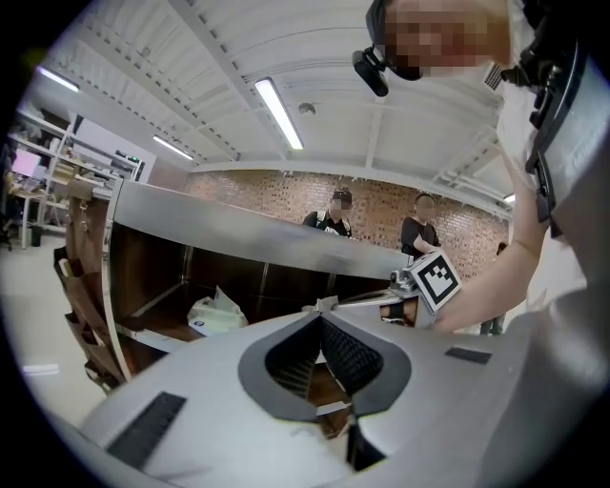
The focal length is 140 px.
Prompt: camera to the point at (199, 220) distance pls
Response: 0.19 m.

Prompt: Say whether the point at (260, 181) sits closer to the lens than the white plastic bag at (218, 314) does. Return a boolean.
Response: False

Prompt: What's the z-distance of the point at (262, 148) from the camera?
Response: 2.51 m.

Prompt: How far from the camera would you say the point at (274, 202) is?
Response: 2.51 m.

Prompt: whether the point at (367, 353) is farther from the viewer than the point at (339, 257)
Return a boolean.
Response: False

